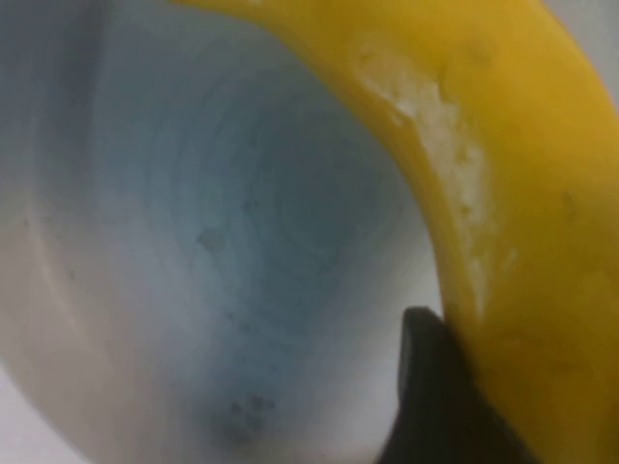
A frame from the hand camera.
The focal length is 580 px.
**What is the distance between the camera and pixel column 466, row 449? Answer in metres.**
0.067 metres

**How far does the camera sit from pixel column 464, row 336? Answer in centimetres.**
9.7 centimetres

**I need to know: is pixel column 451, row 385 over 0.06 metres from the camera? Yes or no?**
yes

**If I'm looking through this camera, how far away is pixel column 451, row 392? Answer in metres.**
0.082 metres

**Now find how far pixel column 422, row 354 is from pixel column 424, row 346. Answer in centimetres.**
0.3 centimetres

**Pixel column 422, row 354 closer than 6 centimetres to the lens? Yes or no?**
no

